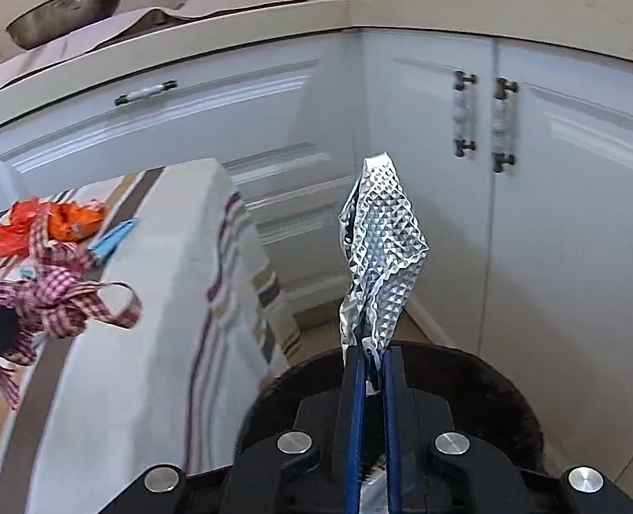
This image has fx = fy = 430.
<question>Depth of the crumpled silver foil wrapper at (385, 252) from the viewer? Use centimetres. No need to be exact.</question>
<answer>That's 14 centimetres.</answer>
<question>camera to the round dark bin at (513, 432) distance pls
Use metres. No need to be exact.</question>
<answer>I'd estimate 0.34 metres.</answer>
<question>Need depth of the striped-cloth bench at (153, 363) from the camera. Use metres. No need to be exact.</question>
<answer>The depth is 0.23 metres.</answer>
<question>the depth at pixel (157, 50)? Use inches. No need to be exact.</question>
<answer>Approximately 25 inches.</answer>
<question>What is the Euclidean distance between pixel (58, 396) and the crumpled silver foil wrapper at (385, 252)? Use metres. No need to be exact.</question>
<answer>The distance is about 0.20 metres.</answer>
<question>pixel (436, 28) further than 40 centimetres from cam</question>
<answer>yes</answer>
